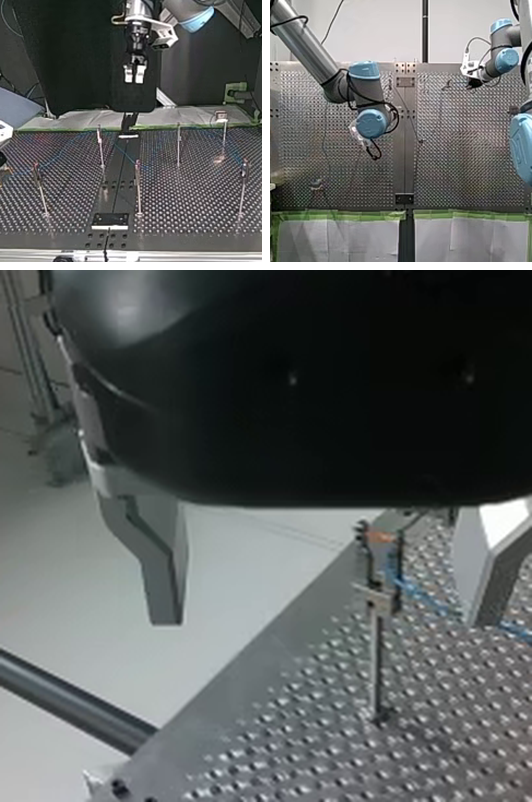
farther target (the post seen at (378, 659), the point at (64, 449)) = The point at (64, 449).
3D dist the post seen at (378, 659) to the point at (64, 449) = 1.94 m.
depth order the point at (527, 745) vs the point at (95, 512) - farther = The point at (95, 512).
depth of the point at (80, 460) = 2.45 m.
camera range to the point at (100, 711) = 0.66 m.
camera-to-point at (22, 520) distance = 2.23 m.
